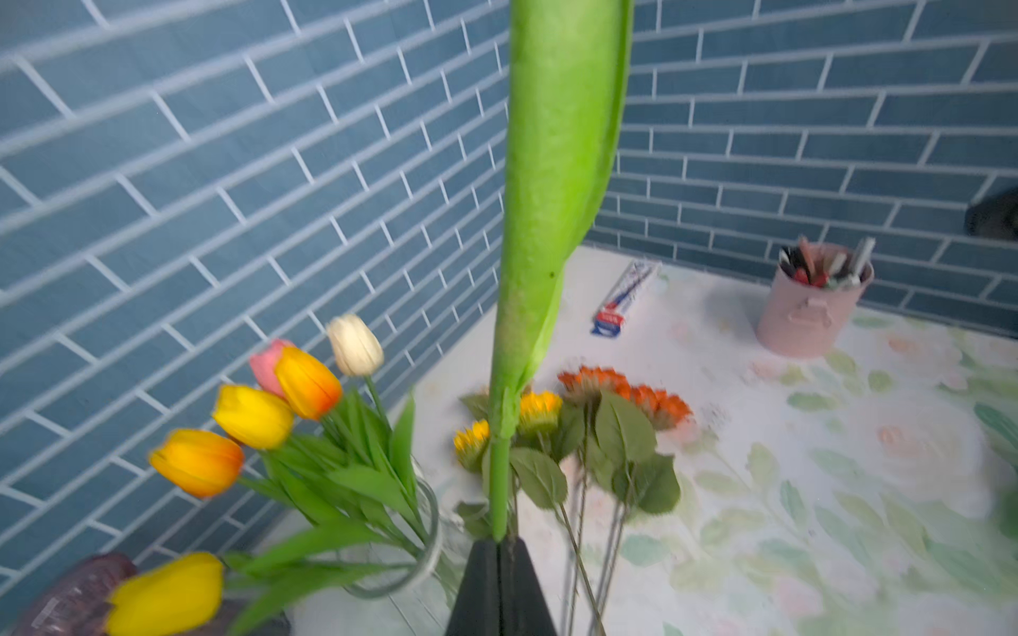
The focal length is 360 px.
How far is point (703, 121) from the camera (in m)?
0.575
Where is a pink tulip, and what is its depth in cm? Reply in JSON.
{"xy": [270, 385], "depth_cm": 25.0}
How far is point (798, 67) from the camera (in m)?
0.469
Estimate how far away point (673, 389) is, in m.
0.517
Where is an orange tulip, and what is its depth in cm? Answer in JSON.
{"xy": [313, 389], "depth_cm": 23.7}
